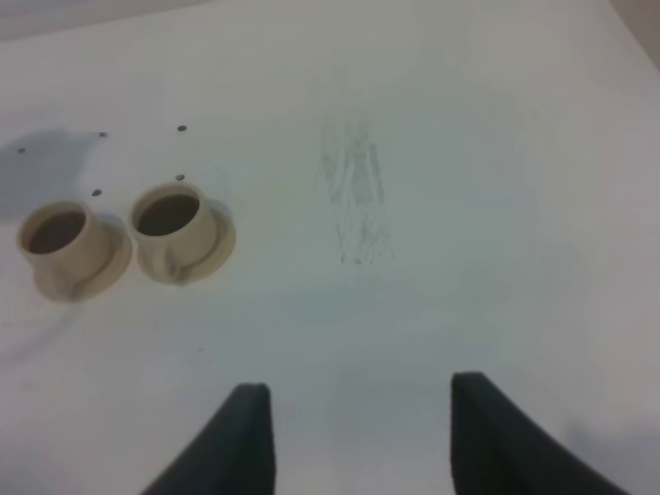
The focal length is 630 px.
Point to any cups, then give the depth in m. Write 'none' for anything that's not in the picture.
column 170, row 230, 0.467 metres
Give me the depth of the spot at column 3, row 314.
0.462 metres.
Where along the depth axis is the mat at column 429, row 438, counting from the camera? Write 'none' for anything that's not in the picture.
none
From the camera, how far is the spot at column 323, row 360?
0.401 metres.
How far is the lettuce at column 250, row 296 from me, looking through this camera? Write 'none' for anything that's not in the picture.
none
